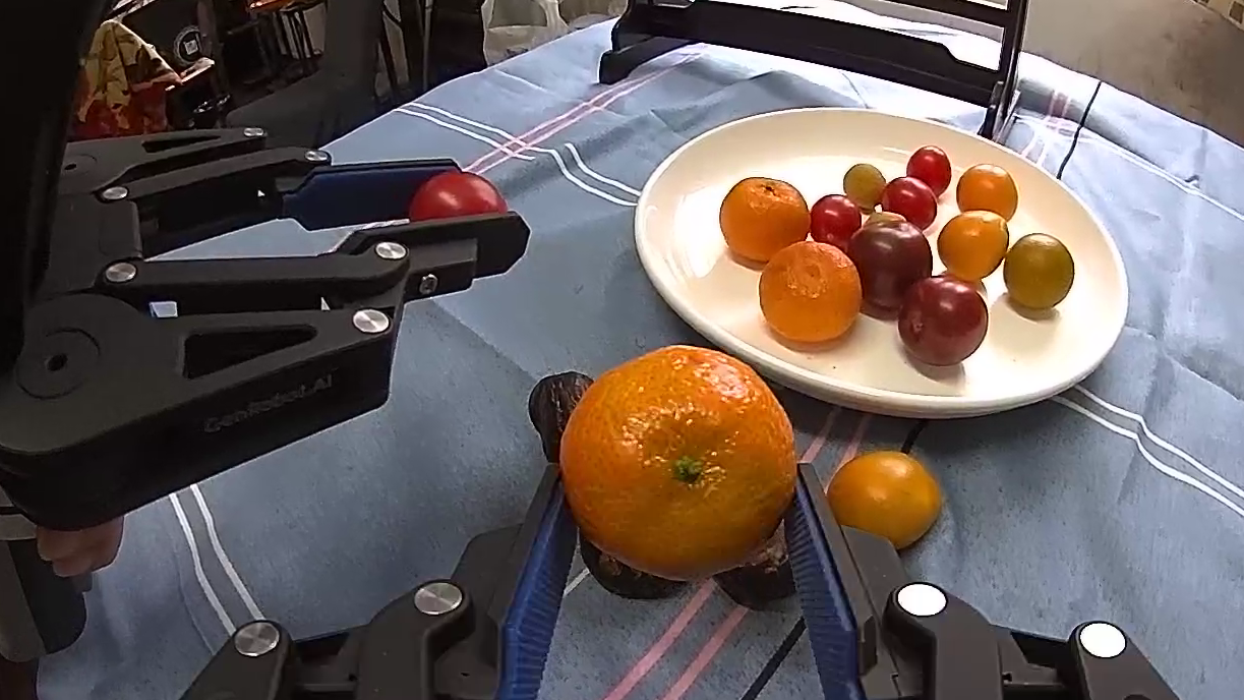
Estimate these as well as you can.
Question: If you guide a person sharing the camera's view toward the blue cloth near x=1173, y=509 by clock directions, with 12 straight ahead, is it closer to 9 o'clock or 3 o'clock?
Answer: 3 o'clock.

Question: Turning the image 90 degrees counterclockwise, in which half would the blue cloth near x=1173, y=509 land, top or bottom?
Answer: Top.

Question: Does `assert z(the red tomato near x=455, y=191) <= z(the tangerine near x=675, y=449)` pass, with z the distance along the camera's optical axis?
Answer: No.

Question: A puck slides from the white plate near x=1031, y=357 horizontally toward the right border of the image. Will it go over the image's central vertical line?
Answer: No.

